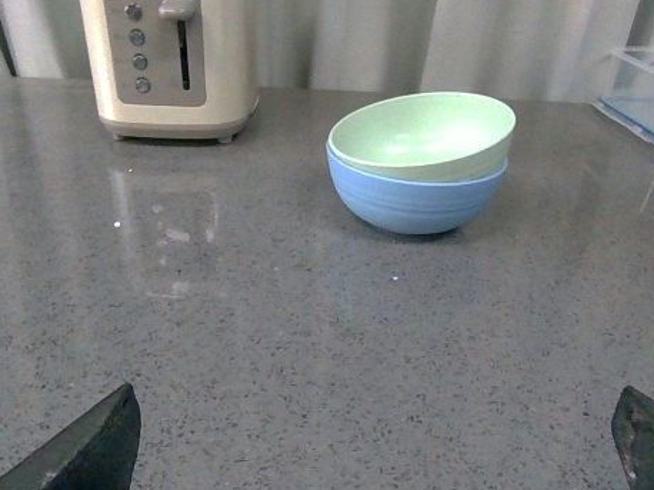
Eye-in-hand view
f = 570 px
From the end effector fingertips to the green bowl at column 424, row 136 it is 41.0 cm.
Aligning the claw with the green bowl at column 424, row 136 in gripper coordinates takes 8.1 cm right and 6.0 cm down.
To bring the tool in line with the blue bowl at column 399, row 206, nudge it right.
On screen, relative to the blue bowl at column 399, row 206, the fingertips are lower.
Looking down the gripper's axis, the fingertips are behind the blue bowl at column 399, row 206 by 28.9 cm.
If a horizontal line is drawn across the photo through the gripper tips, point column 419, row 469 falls below it.
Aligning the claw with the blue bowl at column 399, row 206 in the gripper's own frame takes 4.7 cm right and 7.8 cm down.
